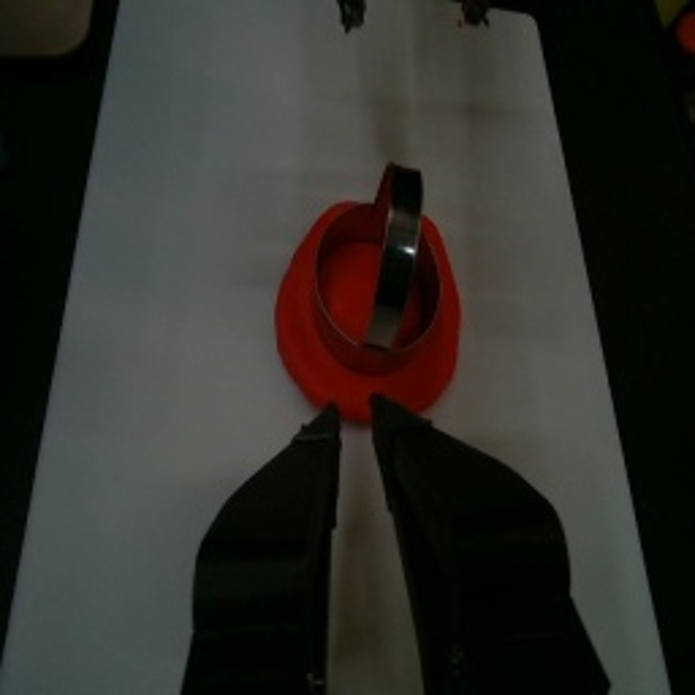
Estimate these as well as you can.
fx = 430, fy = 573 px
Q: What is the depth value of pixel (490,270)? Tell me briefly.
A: 23.3 cm.
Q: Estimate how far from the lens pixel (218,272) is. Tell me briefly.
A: Somewhere near 21.2 cm.
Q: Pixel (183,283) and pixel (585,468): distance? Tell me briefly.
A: Estimated: 21.0 cm.
